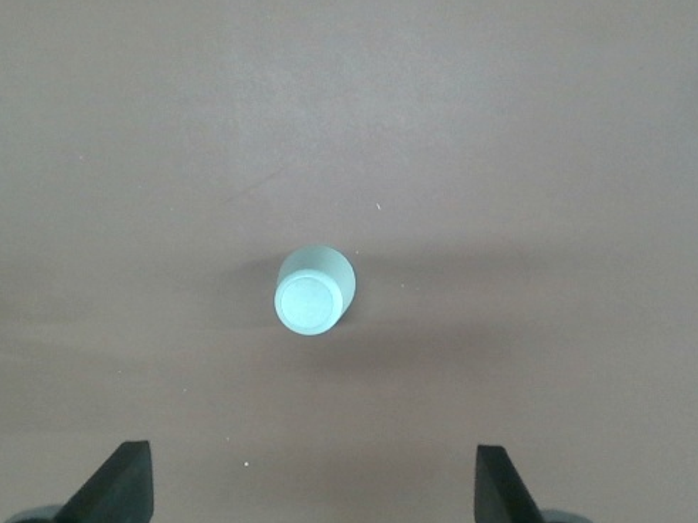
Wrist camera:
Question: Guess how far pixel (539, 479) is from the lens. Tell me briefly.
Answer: Along the camera's viewing axis, pixel (539, 479) is 56.4 centimetres out.

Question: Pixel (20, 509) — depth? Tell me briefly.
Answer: The camera depth at pixel (20, 509) is 58.5 centimetres.

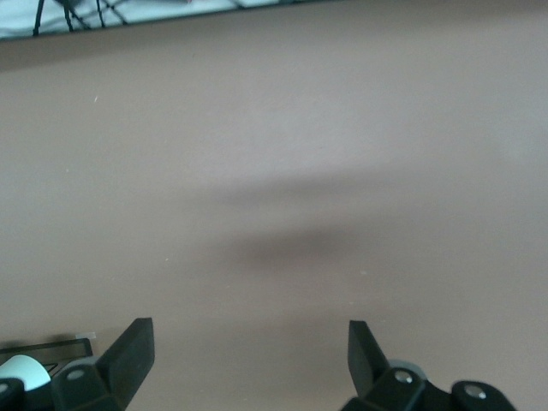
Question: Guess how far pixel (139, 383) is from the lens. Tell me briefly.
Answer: Along the camera's viewing axis, pixel (139, 383) is 13.6 centimetres out.

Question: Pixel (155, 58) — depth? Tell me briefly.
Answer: The camera depth at pixel (155, 58) is 44.8 centimetres.

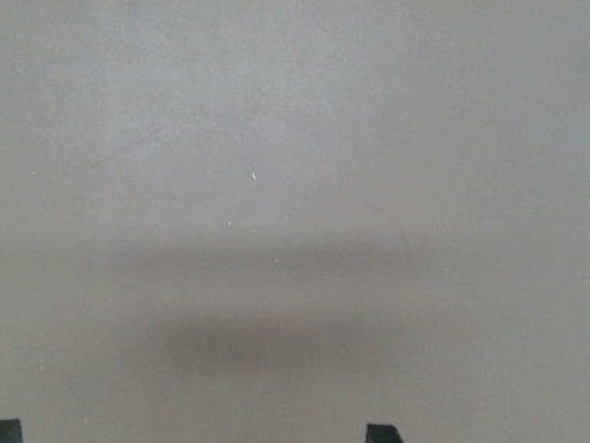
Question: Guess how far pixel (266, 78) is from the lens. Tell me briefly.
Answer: Along the camera's viewing axis, pixel (266, 78) is 51.4 centimetres out.

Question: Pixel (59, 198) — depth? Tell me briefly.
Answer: The camera depth at pixel (59, 198) is 50.8 centimetres.

